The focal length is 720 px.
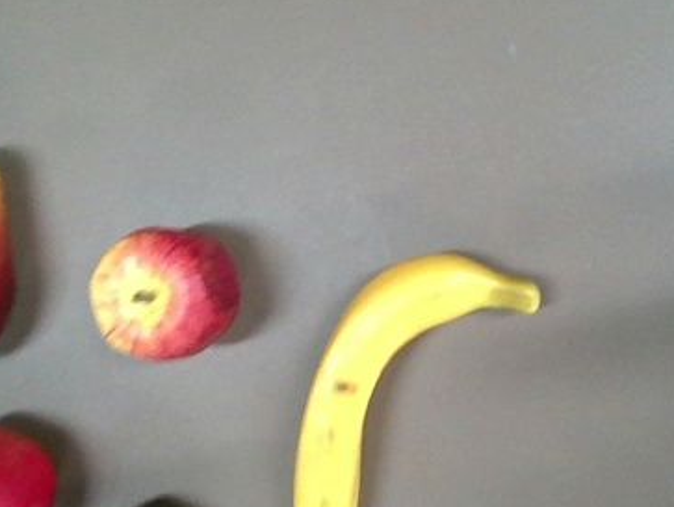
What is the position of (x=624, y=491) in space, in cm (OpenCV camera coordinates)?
(16.0, 13.2, 37.9)

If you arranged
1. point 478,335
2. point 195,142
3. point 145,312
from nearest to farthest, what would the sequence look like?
point 145,312, point 478,335, point 195,142

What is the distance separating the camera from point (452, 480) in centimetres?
39.8

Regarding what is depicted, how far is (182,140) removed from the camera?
0.42 metres

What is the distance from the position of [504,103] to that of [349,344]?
15.3 centimetres

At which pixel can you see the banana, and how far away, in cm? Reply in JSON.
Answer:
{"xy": [342, 394], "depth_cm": 36.9}

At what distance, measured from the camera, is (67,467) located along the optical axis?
444 millimetres

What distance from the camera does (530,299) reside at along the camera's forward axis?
0.36 metres

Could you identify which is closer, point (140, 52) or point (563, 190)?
point (563, 190)

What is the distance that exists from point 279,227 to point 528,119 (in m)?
0.15

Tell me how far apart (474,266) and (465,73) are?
10.6cm

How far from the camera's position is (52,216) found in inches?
17.28

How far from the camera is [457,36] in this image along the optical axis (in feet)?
1.27

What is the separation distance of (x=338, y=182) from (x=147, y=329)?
0.13 meters

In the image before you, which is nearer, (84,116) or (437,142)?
(437,142)

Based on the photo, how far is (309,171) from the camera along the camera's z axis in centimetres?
40.8

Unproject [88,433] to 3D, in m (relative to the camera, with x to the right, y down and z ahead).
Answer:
(-0.148, 0.109, 0.441)

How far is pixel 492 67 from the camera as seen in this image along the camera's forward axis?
385 mm
